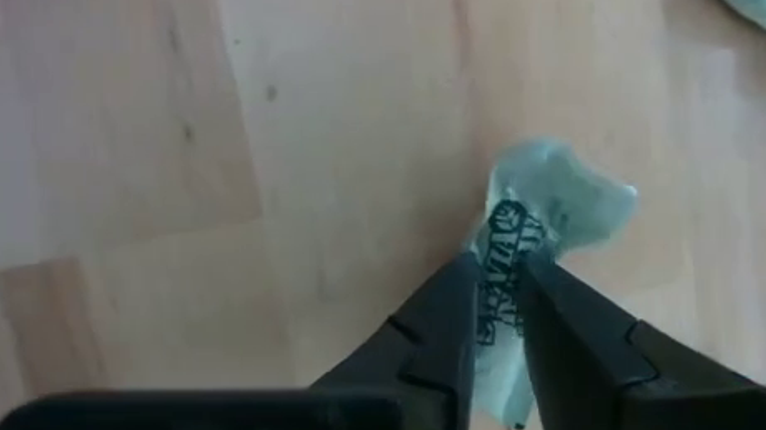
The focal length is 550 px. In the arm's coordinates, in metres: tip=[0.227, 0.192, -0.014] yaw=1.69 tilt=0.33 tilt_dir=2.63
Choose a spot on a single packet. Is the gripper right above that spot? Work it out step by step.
Single packet: pixel (555, 205)
Going straight down, the gripper lands at: (507, 281)
Gap right in the picture ~ 0.008 m
Gap up in the picture ~ 0.016 m
Picture right, in the arm's axes = (cos(yaw), sin(yaw)) = (cos(1.69), sin(1.69)) = (-0.119, 0.993)
Picture up, in the arm's axes = (-sin(yaw), cos(yaw)) = (-0.993, -0.119)
Move = gap right * picture right + gap up * picture up = 0.008 * (-0.119, 0.993) + 0.016 * (-0.993, -0.119) = (-0.017, 0.006) m
Target = tip + move = (0.227, 0.192) + (-0.017, 0.006) = (0.210, 0.198) m
Length of the move = sqrt((-0.017)**2 + 0.006**2) = 0.018 m
Lined up (within 0.02 m)? 0.018 < 0.02, so yes
